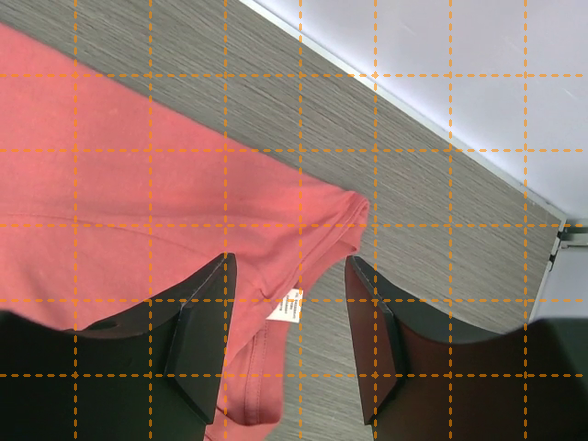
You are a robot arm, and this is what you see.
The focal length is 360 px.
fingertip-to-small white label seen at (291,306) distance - 0.148 m
